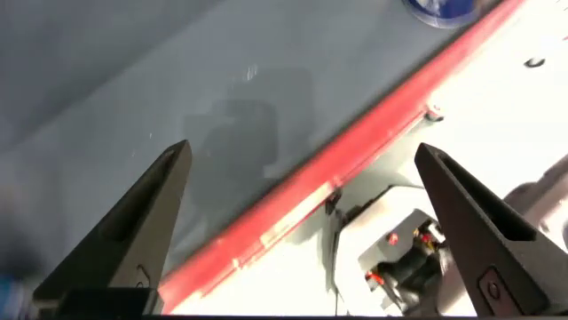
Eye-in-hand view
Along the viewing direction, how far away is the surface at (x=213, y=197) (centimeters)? 20.1cm.
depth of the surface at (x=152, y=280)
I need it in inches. 3.6in.
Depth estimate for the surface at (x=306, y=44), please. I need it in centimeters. 22.7cm.
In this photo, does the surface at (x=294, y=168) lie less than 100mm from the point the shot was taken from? No.
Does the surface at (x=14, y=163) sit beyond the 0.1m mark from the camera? Yes.
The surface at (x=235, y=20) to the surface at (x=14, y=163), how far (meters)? 0.192m.
